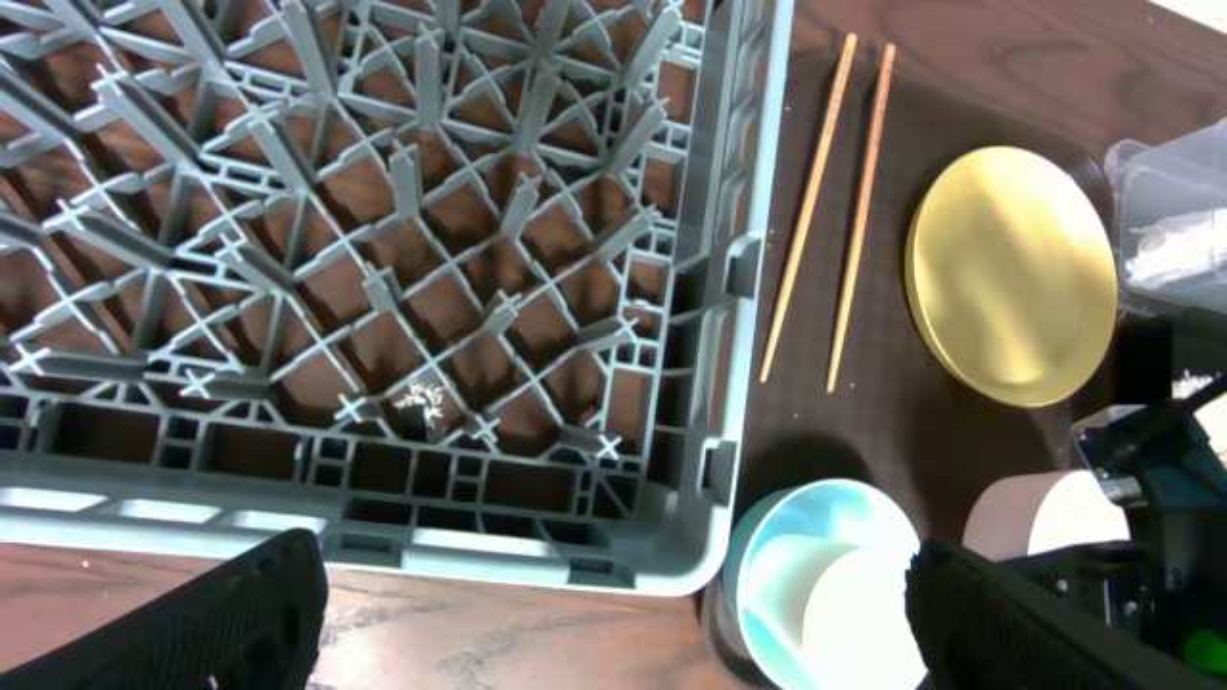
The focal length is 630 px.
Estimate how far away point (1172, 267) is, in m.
0.473
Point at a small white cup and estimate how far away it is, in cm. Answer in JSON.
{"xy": [865, 614], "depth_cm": 29.5}
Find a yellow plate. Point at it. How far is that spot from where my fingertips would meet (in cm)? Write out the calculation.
Where the fingertips would meet: at (611, 566), depth: about 9.5 cm
Yellow plate: at (1013, 269), depth: about 45.0 cm
Forward = object depth - fingertip depth = 45.0 - 9.5 = 35.5 cm
Right of the fingertips: about 28.8 cm
Down from the fingertips: about -9.0 cm
Distance = sqrt(forward^2 + right^2 + down^2) = sqrt(35.5^2 + 28.8^2 + (-9.0)^2) = 46.6 cm
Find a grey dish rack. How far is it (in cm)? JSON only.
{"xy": [384, 192], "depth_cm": 33.6}
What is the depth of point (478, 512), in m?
0.320
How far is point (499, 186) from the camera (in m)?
0.351
